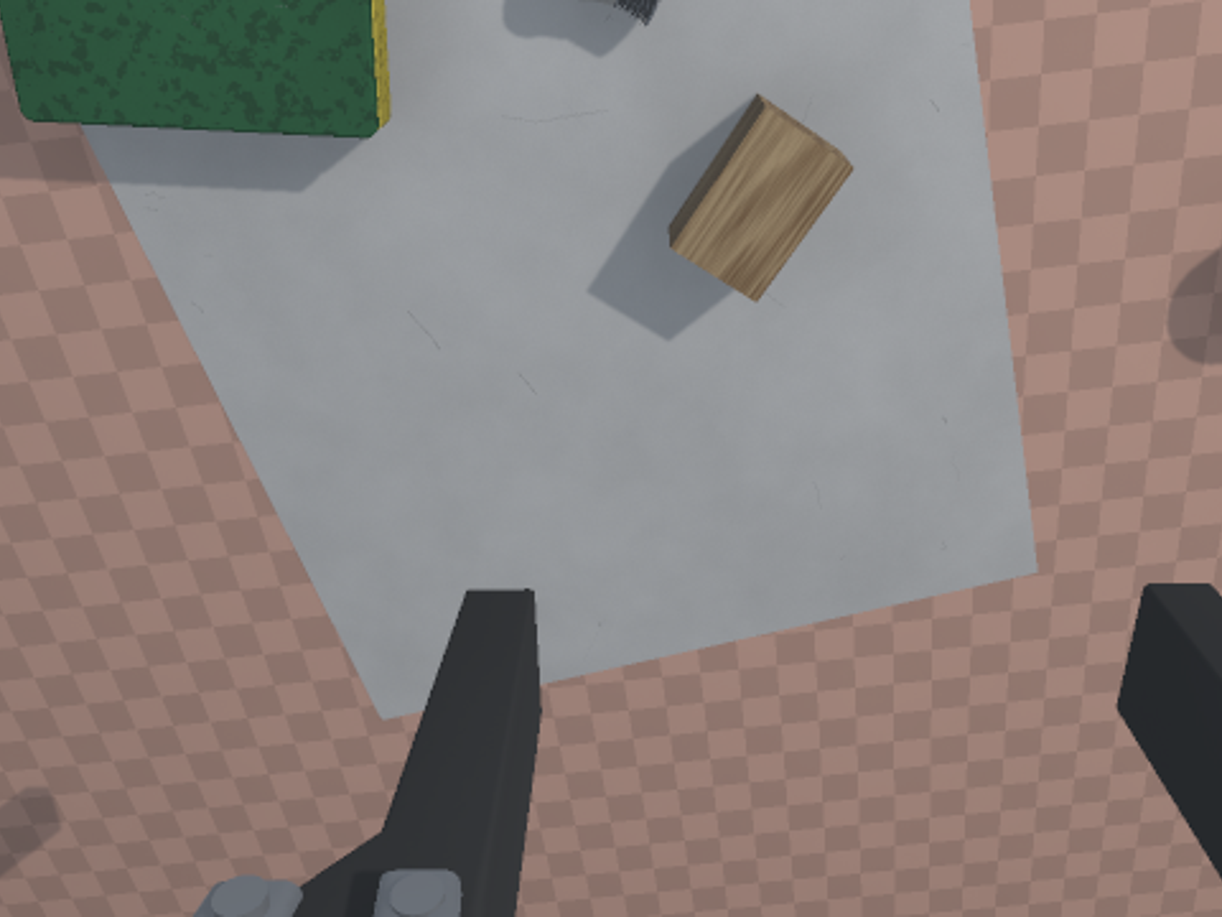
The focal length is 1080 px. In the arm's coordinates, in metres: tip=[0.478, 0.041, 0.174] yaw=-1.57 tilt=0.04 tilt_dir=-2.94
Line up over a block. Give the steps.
Block: pixel (757, 199)
Where the gripper would land: (716, 205)
Gap right in the picture: about 0.013 m
Gap up in the picture: about 0.002 m
Picture right, in the arm's axes = (cos(yaw), sin(yaw)) = (cos(-1.57), sin(-1.57)) = (0.001, -1.000)
Picture up, in the arm's axes = (-sin(yaw), cos(yaw)) = (1.000, 0.001)
Move = gap right * picture right + gap up * picture up = 0.013 * (0.001, -1.000) + 0.002 * (1.000, 0.001) = (0.002, -0.013) m
Goal = tip + move = (0.478, 0.041) + (0.002, -0.013) = (0.480, 0.028) m
Length of the move = sqrt(0.002^2 + (-0.013)^2) = 0.013 m
Lined up before moving (within 0.02 m)? 0.013 < 0.02, so yes
